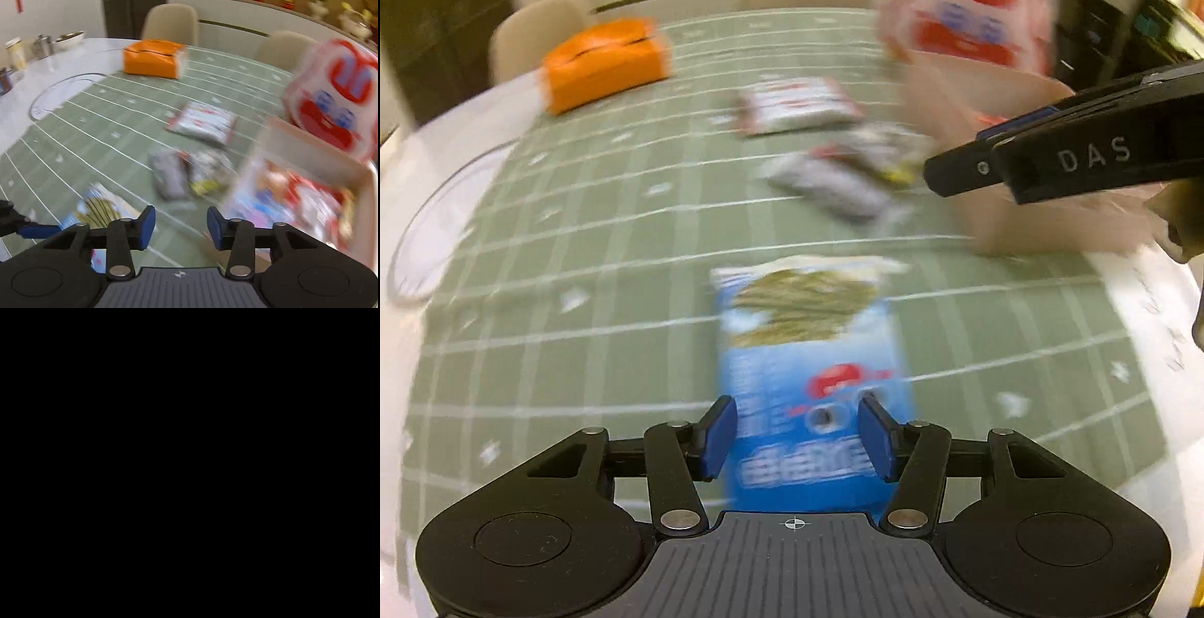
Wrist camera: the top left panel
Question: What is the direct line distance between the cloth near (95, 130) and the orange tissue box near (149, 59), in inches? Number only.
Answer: 9.2

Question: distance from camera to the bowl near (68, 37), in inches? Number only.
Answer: 31.9

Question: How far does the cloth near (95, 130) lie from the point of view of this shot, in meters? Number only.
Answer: 0.349

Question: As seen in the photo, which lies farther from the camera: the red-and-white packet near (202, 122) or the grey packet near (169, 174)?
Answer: red-and-white packet

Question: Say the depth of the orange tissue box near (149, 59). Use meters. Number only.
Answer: 0.461

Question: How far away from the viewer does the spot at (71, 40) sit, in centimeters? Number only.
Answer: 77.2

